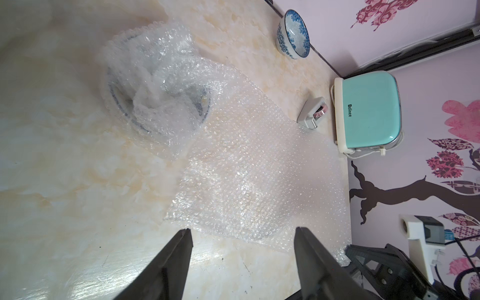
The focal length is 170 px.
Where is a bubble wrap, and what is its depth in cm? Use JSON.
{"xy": [260, 183], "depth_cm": 36.7}
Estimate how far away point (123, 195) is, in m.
0.21
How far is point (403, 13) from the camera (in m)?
0.53
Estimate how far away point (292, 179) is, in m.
0.44
